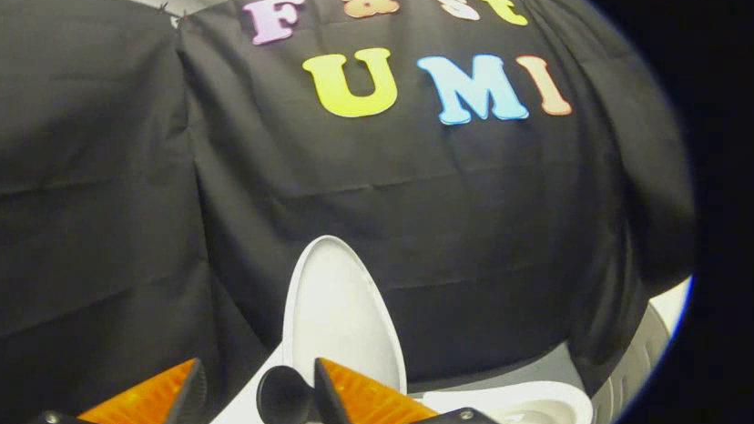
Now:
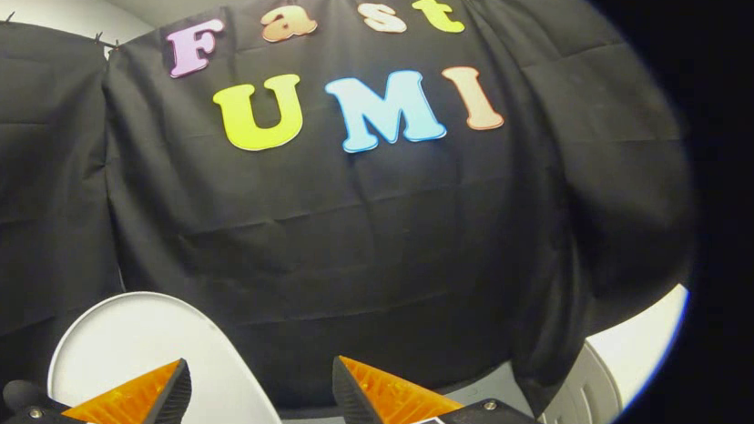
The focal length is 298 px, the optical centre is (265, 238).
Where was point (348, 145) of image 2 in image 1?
[444, 117]
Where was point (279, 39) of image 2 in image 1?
[362, 15]
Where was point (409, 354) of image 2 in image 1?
[488, 327]
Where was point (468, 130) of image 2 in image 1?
[544, 114]
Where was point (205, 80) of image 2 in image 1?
[291, 48]
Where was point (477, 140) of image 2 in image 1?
[552, 124]
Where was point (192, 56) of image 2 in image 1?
[274, 26]
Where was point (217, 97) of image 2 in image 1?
[307, 65]
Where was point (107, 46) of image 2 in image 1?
[174, 17]
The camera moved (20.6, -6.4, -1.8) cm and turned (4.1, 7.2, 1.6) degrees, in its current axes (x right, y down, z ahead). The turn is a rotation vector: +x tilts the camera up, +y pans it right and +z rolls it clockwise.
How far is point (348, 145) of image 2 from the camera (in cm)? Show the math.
Same point in image 1: (444, 117)
Lens distortion: too large to triangulate
Depth ≈ 92.1 cm
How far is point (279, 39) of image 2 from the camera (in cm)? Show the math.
Same point in image 1: (362, 15)
Lens distortion: too large to triangulate
Depth ≈ 98.7 cm
